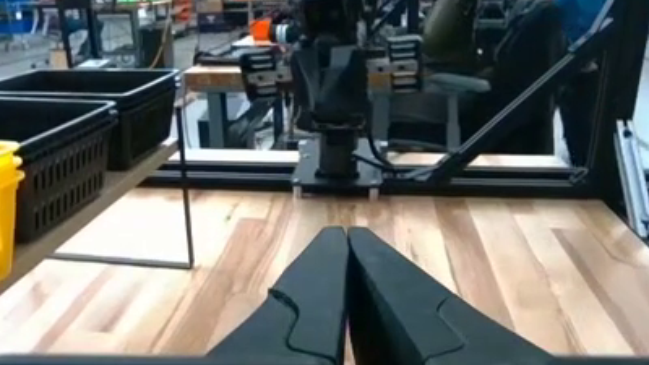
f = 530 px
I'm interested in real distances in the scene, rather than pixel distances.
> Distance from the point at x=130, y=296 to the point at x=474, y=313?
approx. 52.4 cm
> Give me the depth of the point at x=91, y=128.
approx. 35.3 cm
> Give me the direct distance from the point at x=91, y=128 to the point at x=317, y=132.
approx. 42.0 cm
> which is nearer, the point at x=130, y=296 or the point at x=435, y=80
the point at x=130, y=296
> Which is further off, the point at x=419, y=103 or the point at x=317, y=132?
the point at x=419, y=103
